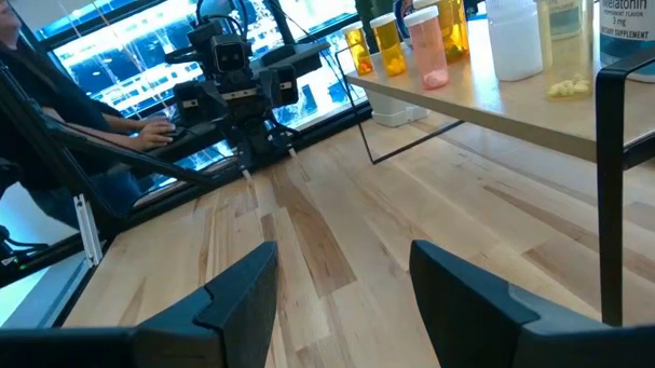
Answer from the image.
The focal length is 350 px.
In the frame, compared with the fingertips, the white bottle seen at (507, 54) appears higher.
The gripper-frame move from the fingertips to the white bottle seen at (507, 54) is 12.1 cm to the right, 6.2 cm up and 16.3 cm forward.
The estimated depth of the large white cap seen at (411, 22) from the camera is 27.8 cm.
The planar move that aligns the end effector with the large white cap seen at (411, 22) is 6.5 cm to the right and 8.7 cm up.
